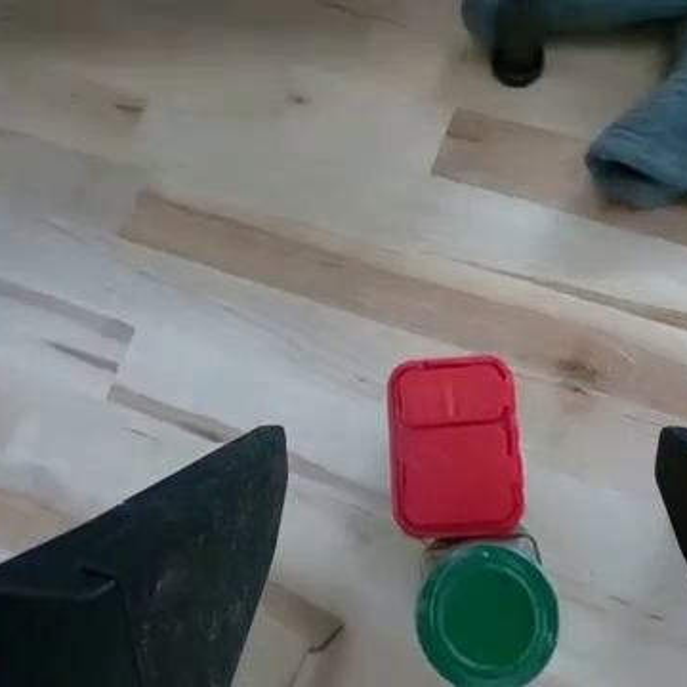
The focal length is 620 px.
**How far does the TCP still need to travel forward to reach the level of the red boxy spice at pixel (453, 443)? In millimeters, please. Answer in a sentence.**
Only counting the approach direction, the red boxy spice at pixel (453, 443) is forward of the fingertip plane by 106 millimeters.

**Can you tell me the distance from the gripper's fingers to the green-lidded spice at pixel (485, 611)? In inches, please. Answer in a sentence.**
The green-lidded spice at pixel (485, 611) sits 4.1 inches from the gripper's fingertips.

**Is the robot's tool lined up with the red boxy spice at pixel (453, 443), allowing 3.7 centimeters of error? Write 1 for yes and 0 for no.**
0

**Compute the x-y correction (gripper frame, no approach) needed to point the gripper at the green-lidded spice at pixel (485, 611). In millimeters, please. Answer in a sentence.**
To center the green-lidded spice at pixel (485, 611) on the tool axis, the gripper moves 10 millimeters right and 88 millimeters down.

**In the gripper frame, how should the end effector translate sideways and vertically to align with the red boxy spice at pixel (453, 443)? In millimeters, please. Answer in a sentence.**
Aligning the claw with the red boxy spice at pixel (453, 443) in gripper coordinates takes 2 millimeters right and 58 millimeters down.

